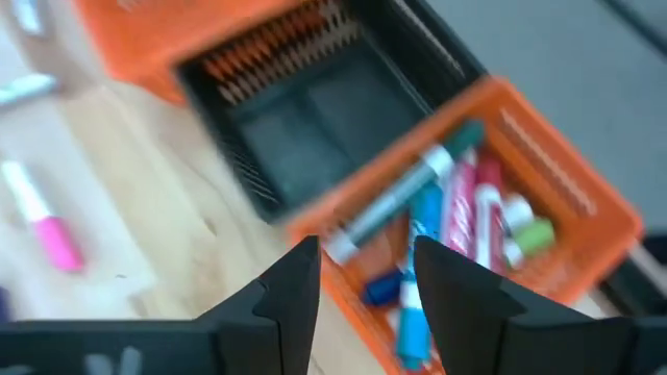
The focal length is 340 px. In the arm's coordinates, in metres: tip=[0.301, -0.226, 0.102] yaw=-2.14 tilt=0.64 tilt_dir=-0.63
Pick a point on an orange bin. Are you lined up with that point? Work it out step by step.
Orange bin: at (547, 171)
Where the gripper would land if it went straight down: (348, 261)
Offset right in the image ≈ 0.120 m
Offset up in the image ≈ 0.053 m
Image right, in the arm's axes = (cos(yaw), sin(yaw)) = (cos(-2.14), sin(-2.14)) = (-0.539, -0.842)
Image up, in the arm's axes = (-sin(yaw), cos(yaw)) = (0.842, -0.539)
Move = offset right × image right + offset up × image up = 0.120 × (-0.539, -0.842) + 0.053 × (0.842, -0.539) = (-0.020, -0.130) m
Goal = tip + move = (0.301, -0.226) + (-0.020, -0.130) = (0.281, -0.356) m
Length of the move = √((-0.020)² + (-0.130)²) = 0.132 m
Lined up (within 0.02 m)? 0.132 ≥ 0.02, so no
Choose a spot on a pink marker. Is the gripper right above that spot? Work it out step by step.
Pink marker: at (54, 235)
Where the gripper would land if it went straight down: (348, 261)
Offset right in the image ≈ -0.181 m
Offset up in the image ≈ 0.016 m
Image right, in the arm's axes = (cos(yaw), sin(yaw)) = (cos(-2.14), sin(-2.14)) = (-0.539, -0.842)
Image up, in the arm's axes = (-sin(yaw), cos(yaw)) = (0.842, -0.539)
Move = offset right × image right + offset up × image up = -0.181 × (-0.539, -0.842) + 0.016 × (0.842, -0.539) = (0.111, 0.144) m
Goal = tip + move = (0.301, -0.226) + (0.111, 0.144) = (0.412, -0.082) m
Length of the move = √(0.111² + 0.144²) = 0.182 m
Lined up (within 0.02 m)? 0.182 ≥ 0.02, so no
